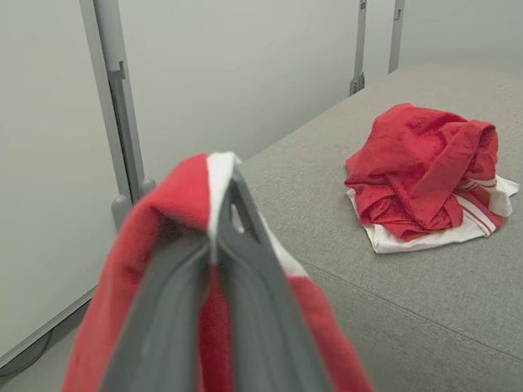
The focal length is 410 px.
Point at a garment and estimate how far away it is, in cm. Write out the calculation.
Position in the image: (430, 195)
Opposite edges: (416, 107), (443, 244)
Size in the image = √((443 − 416)² + (244 − 107)²) = 140 px
Actual size ≈ 15.8 cm
Depth = focal length × actual size ÷ size in the image = 410 × 15.8 ÷ 140 = 46.3 cm
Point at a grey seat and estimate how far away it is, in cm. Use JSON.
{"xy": [460, 312], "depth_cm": 38.7}
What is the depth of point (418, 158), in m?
0.458
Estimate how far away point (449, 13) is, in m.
1.310
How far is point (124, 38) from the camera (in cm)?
76.1
